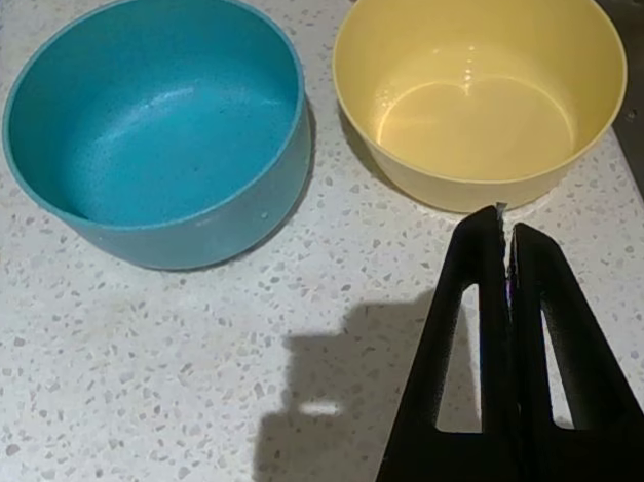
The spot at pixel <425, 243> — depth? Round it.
12 inches
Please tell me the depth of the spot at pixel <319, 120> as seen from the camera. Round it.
13 inches
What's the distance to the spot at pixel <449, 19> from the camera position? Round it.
13 inches
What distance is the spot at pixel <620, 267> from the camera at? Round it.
11 inches
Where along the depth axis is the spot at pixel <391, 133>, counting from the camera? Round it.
13 inches
